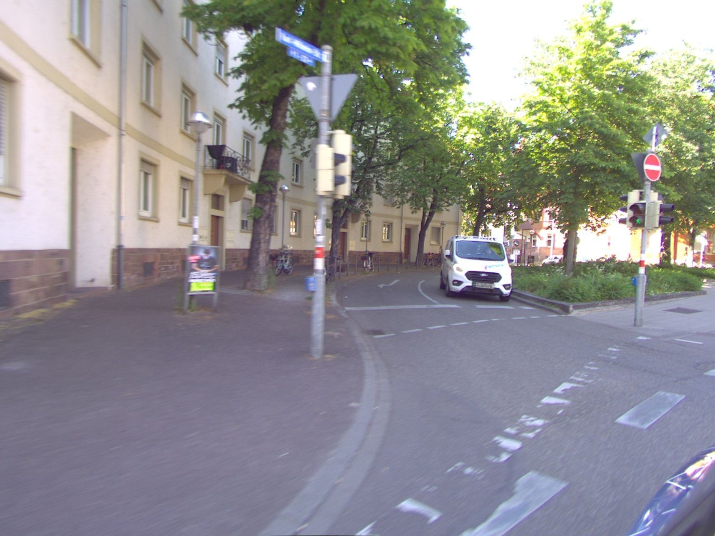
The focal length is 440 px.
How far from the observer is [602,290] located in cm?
1407

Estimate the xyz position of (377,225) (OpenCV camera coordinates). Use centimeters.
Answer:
(159, -331, 3641)

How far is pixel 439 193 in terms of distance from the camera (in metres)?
35.4

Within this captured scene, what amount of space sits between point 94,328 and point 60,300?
85.2 inches

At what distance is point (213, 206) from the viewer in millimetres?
19043

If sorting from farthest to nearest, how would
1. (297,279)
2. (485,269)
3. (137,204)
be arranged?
(297,279) > (485,269) > (137,204)

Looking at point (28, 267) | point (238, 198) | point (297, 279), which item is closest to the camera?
point (28, 267)

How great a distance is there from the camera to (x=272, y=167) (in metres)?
12.0

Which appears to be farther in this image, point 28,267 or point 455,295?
point 455,295

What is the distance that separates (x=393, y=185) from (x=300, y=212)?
7168 millimetres

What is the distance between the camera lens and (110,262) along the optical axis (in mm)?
10084

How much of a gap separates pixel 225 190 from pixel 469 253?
421 inches

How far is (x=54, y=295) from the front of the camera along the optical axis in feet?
24.6

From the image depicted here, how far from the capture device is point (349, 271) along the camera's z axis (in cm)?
2527

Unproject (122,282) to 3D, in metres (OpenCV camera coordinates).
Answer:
(-5.75, 0.35, 10.46)

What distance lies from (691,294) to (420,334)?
45.7ft

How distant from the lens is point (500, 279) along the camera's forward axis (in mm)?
13866

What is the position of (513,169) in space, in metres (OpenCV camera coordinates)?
(6.73, -4.10, 19.77)

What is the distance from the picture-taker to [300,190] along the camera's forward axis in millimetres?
27462

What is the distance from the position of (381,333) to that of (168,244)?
8.81 m

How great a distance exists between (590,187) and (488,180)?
17.6 meters

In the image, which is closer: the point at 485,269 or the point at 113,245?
the point at 113,245

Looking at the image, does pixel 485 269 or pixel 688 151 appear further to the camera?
pixel 688 151
